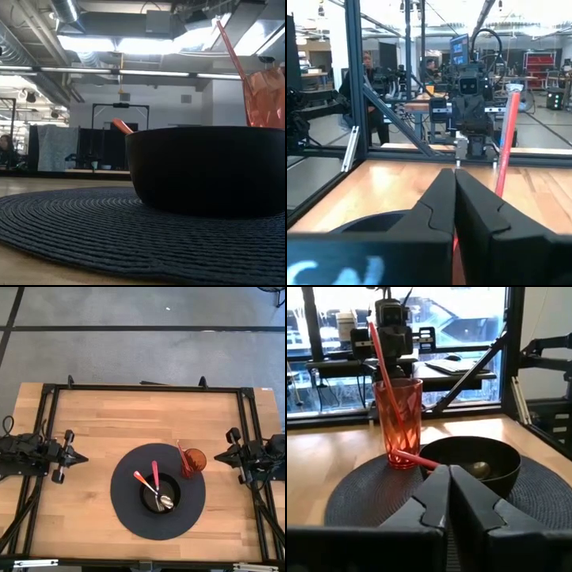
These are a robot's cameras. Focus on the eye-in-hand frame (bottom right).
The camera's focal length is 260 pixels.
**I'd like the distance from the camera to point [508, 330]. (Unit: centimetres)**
around 68.9 cm

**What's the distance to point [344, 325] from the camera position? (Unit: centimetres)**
around 136.0 cm

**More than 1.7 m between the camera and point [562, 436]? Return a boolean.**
false

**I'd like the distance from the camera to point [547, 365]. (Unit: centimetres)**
around 81.0 cm

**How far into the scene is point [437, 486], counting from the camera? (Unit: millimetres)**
around 81 mm

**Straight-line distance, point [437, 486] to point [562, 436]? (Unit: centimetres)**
around 84.3 cm

